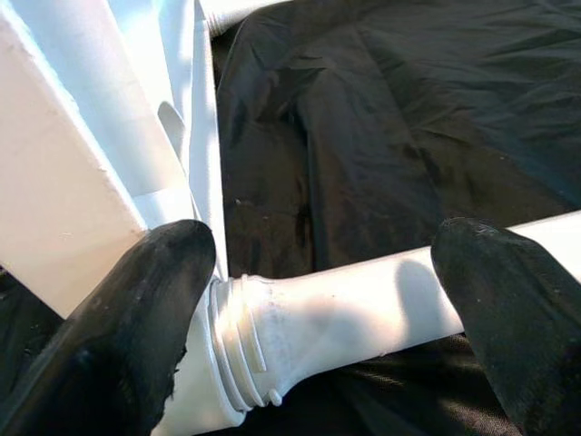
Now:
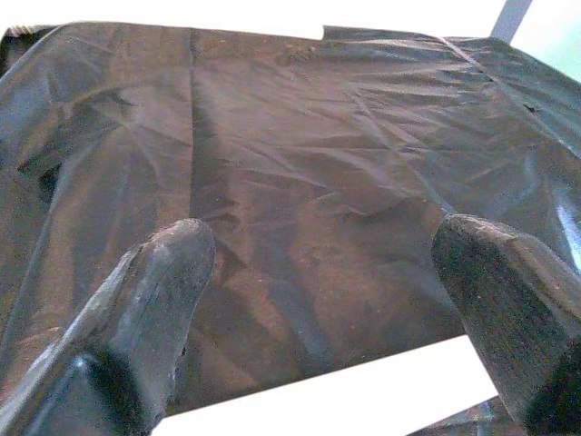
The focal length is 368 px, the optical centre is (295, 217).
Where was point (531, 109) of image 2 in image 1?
out of view
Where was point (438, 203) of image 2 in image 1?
out of view
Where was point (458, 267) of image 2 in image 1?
on the gripper
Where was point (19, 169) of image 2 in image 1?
[260, 116]
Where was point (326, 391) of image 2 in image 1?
out of view
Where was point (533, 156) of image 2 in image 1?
out of view
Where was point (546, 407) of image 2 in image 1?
on the gripper
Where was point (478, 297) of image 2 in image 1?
on the gripper
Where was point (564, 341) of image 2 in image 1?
on the gripper
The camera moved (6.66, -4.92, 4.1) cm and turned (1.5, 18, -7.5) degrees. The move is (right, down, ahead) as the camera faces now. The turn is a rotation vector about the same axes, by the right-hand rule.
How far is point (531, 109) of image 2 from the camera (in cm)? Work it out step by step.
In image 1: out of view, so can't triangulate
Depth ≈ 41.2 cm
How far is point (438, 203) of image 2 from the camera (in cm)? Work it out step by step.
In image 1: out of view, so can't triangulate
Depth ≈ 25.1 cm
